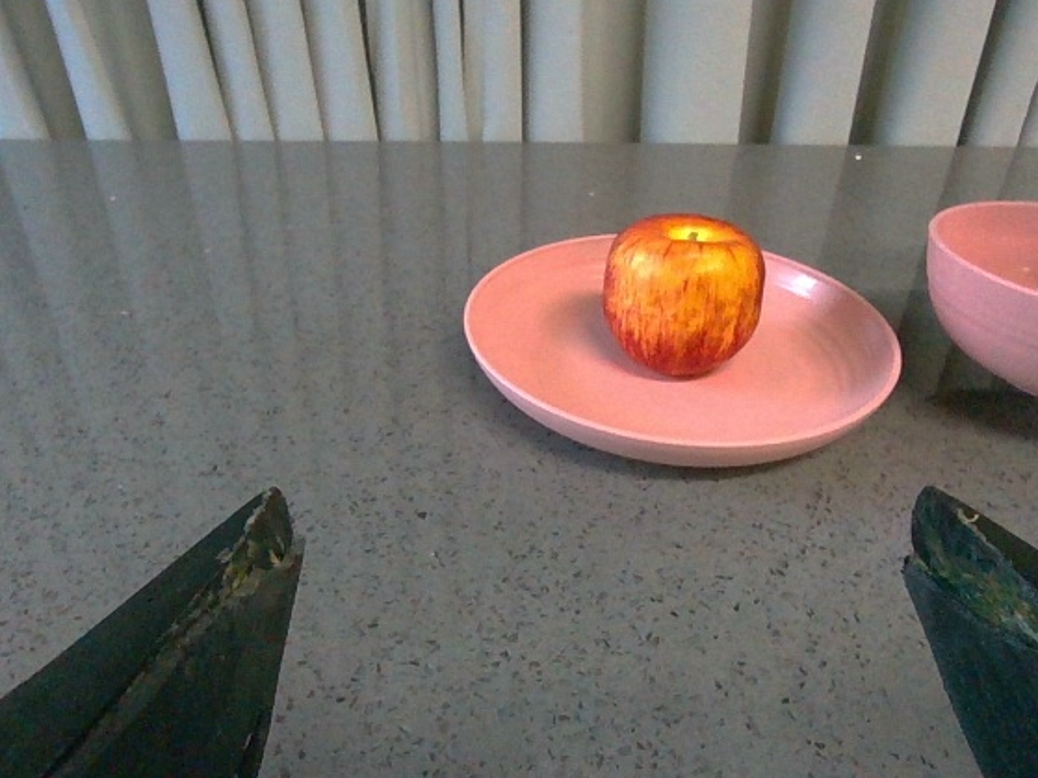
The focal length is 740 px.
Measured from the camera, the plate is 33 cm away.
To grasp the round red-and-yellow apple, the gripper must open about 6 cm.
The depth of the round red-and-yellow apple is 29 cm.
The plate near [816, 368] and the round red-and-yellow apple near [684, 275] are 9 cm apart.
